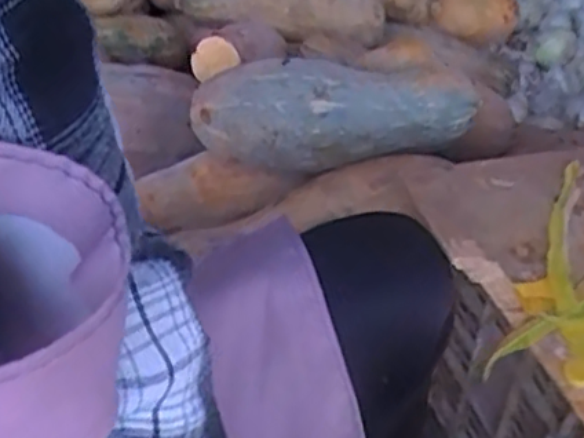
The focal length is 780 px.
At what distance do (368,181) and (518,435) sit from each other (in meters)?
0.32

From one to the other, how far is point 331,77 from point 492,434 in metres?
0.43

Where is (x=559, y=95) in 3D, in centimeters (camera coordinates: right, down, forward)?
(48.2, -22.2, 139.7)

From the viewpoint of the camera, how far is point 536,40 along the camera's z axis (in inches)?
61.67

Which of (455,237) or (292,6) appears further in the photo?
(292,6)

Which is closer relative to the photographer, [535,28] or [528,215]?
[528,215]

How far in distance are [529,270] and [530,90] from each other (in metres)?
0.88

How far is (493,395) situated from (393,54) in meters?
0.46

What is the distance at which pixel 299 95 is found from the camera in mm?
882

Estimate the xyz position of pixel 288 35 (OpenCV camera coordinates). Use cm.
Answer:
(-0.5, -28.9, 122.1)

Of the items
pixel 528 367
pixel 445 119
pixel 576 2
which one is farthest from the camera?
pixel 576 2

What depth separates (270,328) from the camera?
452 millimetres

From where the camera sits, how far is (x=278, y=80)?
89.1cm

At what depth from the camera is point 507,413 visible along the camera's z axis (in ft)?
2.40

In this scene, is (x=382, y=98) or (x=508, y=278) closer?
(x=508, y=278)

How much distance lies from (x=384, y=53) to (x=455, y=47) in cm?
39.3

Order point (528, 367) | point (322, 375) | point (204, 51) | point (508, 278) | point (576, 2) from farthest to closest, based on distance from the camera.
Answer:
point (576, 2), point (204, 51), point (528, 367), point (508, 278), point (322, 375)

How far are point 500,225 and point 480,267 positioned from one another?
0.163 feet

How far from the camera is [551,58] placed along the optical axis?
1.51 meters

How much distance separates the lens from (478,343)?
786 millimetres

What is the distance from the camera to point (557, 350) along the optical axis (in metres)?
0.55

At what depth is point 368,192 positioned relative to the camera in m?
0.89

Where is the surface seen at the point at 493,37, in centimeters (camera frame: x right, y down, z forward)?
(37.5, -33.6, 144.3)
